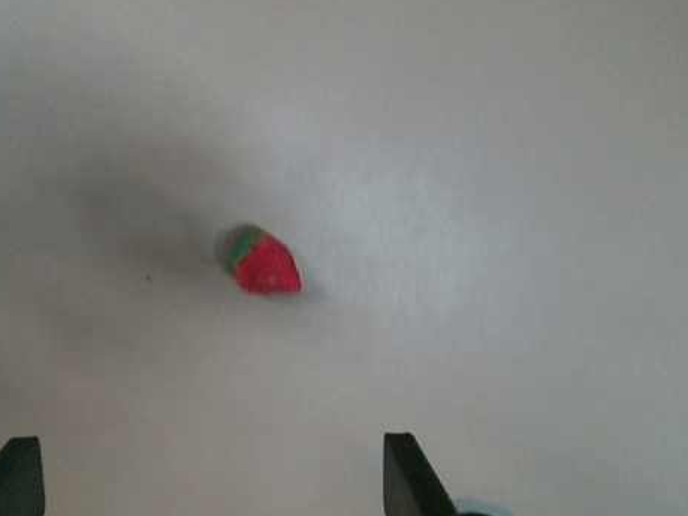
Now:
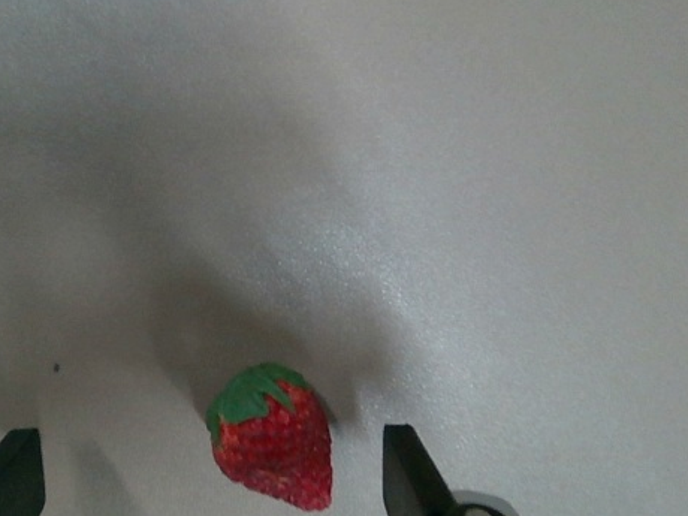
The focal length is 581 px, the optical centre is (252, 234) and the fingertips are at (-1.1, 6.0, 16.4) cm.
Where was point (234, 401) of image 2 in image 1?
[237, 252]
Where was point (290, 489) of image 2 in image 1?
[276, 285]
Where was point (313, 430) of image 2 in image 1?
[280, 252]
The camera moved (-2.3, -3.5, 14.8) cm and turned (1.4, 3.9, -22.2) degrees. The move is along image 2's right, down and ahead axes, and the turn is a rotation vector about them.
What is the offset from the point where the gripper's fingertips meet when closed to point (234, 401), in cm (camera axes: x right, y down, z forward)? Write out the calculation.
Same point in image 1: (237, 252)
Lens distortion: small
Without the rotation = (237, 252) rotated by (-1.4, -3.9, 22.2) degrees = (190, 251)
Parallax in y = 251 - 401 = -150 px
Pixels from centre = 251 - 234 = 17 px
Depth = (focal length × move down - pixels from centre × move ahead) / parallax = (581 × (-3.5) - 17 × 14.8) / (-150) = (-2033.5 - 251.6) / (-150) = -2285.1 / (-150) = 15.2 cm
Right of the camera = (x - centre x) × depth / focal length = (234 - 252) × 15.2 / 581 = -0.5 cm
Down from the camera = (y - centre y) × depth / focal length = (401 - 234) × 15.2 / 581 = 4.4 cm
Offset = (right, down, depth) - fingertips = (-0.5, 4.4, 15.2) - (-1.1, 6.0, 16.4) = (0.6, -1.6, -1.2) cm
Between the fingers? maybe
